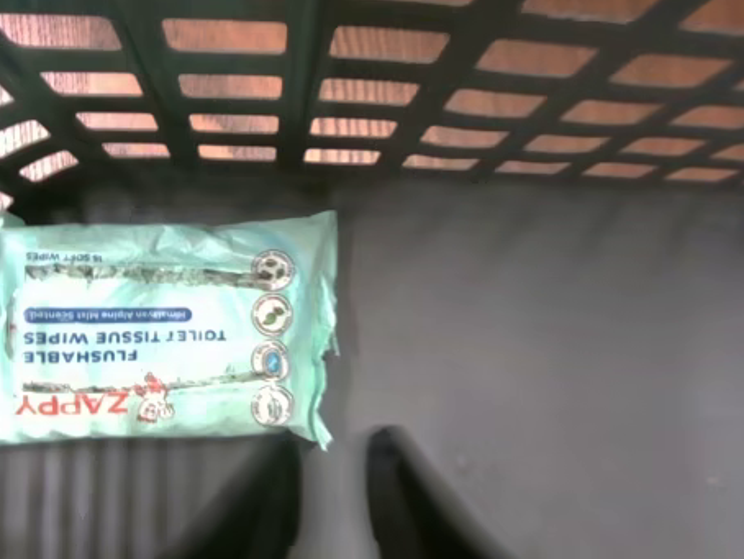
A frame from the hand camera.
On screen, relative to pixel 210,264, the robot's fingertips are lower.
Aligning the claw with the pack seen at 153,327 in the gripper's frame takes 5.9 cm left and 2.0 cm down.
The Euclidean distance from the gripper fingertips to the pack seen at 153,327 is 9.6 cm.
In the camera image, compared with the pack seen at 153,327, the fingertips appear lower.
